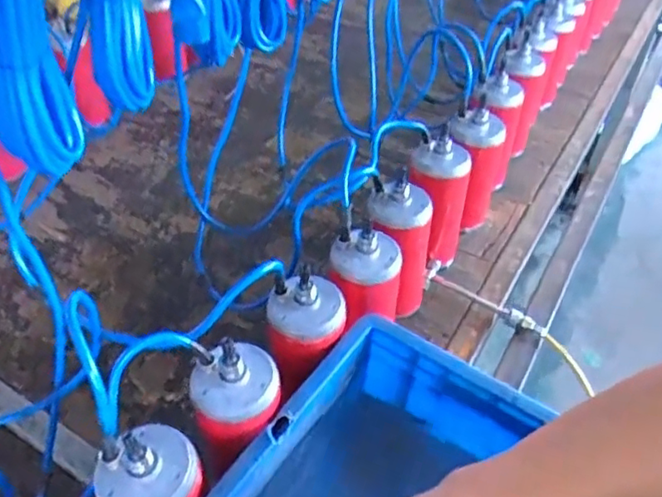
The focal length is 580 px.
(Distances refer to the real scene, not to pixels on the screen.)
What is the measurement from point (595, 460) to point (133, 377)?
51.6 centimetres

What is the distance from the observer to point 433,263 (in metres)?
0.784

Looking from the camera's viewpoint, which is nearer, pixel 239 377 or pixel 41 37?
pixel 41 37

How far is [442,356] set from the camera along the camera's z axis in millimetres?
548

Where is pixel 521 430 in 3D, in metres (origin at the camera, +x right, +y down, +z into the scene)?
(0.173, 0.166, 0.531)

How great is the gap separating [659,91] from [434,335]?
198.4 centimetres

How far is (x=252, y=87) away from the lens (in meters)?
1.209

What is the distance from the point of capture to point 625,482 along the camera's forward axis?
1.167 feet

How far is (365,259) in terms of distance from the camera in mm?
605

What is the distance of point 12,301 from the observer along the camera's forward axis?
772mm

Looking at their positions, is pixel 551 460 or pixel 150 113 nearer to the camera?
pixel 551 460

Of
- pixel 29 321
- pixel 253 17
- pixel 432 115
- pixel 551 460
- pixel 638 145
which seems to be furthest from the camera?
pixel 638 145

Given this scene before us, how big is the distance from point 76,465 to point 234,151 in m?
0.559

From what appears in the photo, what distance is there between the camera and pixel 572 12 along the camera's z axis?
3.648 ft

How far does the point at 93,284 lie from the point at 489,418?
0.546m

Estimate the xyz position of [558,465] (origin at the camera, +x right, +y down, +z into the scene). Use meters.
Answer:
(0.146, 0.140, 0.375)

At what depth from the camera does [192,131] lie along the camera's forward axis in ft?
3.512

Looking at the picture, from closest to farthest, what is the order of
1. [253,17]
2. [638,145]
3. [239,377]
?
[239,377]
[253,17]
[638,145]

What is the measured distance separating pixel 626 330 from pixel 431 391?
151.4 cm

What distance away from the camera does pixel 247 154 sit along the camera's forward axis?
3.320 feet

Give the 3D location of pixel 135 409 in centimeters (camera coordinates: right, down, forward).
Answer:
(-22.0, 18.1, 65.9)

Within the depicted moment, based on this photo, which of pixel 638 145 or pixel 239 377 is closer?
pixel 239 377

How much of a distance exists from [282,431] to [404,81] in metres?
0.710
